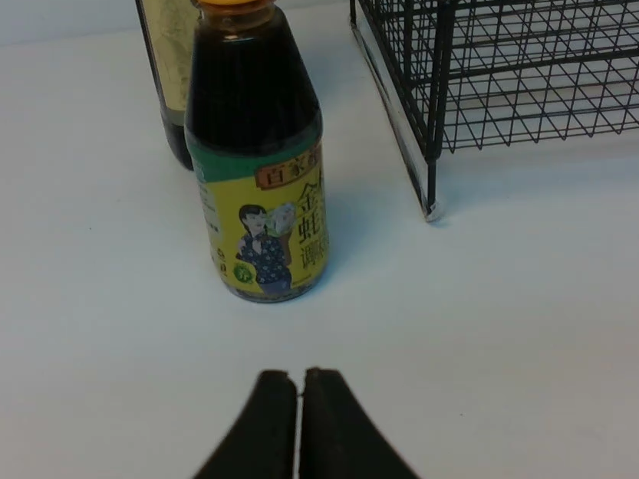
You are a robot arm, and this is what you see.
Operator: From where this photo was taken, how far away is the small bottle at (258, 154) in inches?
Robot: 10.5
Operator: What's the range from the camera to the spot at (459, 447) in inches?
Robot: 10.6
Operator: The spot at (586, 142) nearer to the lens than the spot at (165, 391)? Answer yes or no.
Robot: No
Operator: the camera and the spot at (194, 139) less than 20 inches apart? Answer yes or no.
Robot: Yes
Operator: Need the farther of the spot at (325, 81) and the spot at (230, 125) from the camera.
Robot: spot at (325, 81)
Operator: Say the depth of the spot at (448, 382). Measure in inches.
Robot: 11.5
